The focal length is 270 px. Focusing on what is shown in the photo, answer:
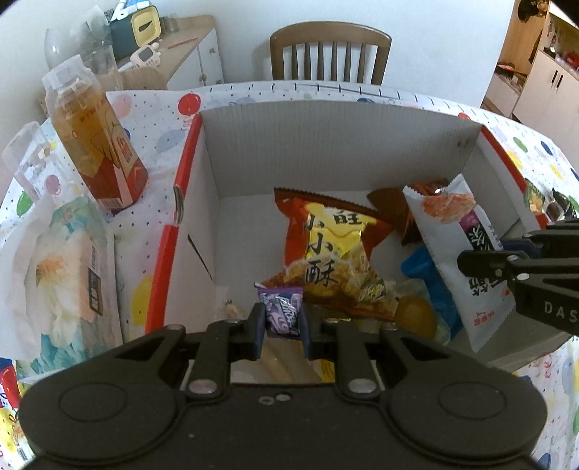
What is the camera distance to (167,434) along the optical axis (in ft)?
0.139

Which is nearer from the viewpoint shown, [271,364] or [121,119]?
[271,364]

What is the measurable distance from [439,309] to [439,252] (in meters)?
0.054

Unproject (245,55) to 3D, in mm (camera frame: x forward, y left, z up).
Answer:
(869, 152, 756)

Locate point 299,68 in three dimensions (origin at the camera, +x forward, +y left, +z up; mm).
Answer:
(787, -51, 616)

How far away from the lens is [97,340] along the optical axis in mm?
149

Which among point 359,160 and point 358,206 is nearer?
point 358,206

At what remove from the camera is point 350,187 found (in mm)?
274

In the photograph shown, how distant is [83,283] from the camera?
15.6 centimetres

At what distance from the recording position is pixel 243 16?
0.718 m

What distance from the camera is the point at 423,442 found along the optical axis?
0.038 m

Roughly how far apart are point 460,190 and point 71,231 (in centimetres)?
31.2

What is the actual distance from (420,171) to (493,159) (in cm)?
8.5

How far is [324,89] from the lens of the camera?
0.402 meters

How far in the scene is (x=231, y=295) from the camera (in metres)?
0.224

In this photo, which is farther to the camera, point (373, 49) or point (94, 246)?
point (373, 49)

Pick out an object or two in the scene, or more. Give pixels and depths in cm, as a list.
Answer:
- floral tissue pack [54,275]: 14.4 cm
- open cardboard box [326,137]: 22.5 cm
- blue packet [431,282]: 20.2 cm
- small purple candy wrapper [280,313]: 14.6 cm
